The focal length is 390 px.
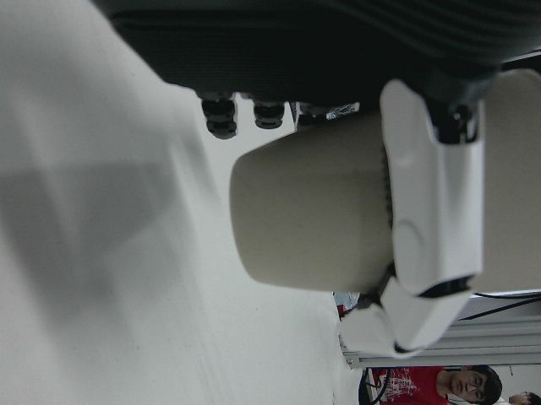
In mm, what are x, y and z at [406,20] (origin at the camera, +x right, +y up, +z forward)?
(22, 29, 63)

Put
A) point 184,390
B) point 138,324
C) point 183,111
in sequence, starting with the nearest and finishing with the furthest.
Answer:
point 138,324, point 184,390, point 183,111

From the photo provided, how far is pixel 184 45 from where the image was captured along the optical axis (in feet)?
0.267

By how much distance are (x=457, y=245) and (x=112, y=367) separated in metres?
0.173

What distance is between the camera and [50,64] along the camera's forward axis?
0.180 metres

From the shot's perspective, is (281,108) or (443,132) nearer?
(443,132)

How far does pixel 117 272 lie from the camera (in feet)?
0.655

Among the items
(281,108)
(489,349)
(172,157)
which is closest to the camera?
(281,108)

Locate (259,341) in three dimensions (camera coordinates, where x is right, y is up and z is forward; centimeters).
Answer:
(-1.1, -12.6, 35.1)

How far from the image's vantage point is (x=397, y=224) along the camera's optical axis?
0.085 metres

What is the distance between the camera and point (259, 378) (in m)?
0.337

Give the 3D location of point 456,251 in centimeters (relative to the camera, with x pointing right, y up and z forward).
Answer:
(3.7, -1.0, 7.8)

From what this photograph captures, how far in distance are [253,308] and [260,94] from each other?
0.924 ft

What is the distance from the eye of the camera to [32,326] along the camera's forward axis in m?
0.153

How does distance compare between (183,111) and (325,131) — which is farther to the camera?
(183,111)

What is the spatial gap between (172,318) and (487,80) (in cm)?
21.6

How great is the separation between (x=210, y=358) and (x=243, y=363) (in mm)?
54

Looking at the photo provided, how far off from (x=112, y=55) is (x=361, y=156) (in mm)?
179

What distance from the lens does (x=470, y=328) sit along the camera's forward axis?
1.917 ft

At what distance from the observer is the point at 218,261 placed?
0.992 feet

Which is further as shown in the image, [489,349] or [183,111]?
[489,349]

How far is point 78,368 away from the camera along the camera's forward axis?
16.9 centimetres

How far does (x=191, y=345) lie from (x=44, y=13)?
0.660ft
